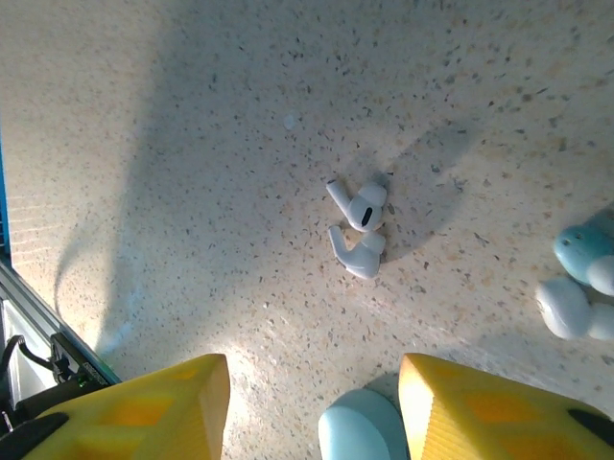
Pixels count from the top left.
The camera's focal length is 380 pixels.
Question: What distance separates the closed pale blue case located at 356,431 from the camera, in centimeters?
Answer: 17.3 cm

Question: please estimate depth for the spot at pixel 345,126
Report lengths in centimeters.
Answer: 17.9 cm

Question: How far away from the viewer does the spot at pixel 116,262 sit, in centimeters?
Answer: 33.9 cm

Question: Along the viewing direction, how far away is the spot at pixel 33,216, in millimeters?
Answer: 447 mm

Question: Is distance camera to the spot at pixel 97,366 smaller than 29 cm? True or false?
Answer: False

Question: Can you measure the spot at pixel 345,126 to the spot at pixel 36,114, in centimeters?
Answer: 37.7 cm

